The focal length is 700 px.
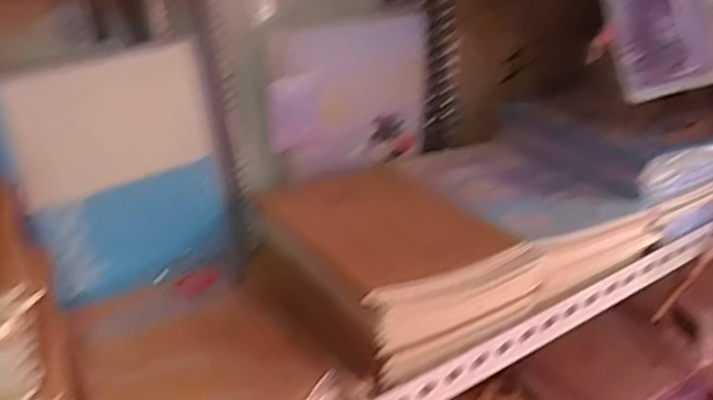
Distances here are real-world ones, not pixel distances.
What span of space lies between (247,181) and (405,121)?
0.177 metres

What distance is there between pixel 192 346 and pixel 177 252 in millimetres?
135

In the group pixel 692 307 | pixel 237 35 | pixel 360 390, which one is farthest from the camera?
pixel 692 307

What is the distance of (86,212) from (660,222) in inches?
19.17

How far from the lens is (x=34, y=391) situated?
0.357 m

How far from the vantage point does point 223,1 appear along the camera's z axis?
60.5 cm

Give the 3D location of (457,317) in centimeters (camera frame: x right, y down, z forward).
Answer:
(7.2, 8.4, 50.7)

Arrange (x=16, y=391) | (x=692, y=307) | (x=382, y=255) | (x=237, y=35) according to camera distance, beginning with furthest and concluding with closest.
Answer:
(x=692, y=307), (x=237, y=35), (x=382, y=255), (x=16, y=391)

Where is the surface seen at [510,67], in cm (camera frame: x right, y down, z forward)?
(16.5, -14.2, 75.6)

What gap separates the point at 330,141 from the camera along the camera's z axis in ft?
2.184

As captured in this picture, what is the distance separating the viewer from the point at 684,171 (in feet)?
2.025

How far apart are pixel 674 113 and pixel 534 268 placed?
10.09 inches

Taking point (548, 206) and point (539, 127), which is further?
point (539, 127)

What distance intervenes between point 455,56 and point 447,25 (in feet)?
0.111

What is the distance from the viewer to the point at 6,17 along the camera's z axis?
58.5 centimetres

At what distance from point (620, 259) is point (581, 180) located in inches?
3.44

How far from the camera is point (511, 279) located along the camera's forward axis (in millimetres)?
534

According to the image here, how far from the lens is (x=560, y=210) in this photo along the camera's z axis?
0.628m

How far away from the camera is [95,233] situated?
572 millimetres

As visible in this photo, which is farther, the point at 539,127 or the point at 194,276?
the point at 539,127

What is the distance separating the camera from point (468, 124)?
0.753m

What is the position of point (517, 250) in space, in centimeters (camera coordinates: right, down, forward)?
(11.9, 3.7, 52.8)

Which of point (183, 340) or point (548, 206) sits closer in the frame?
point (183, 340)
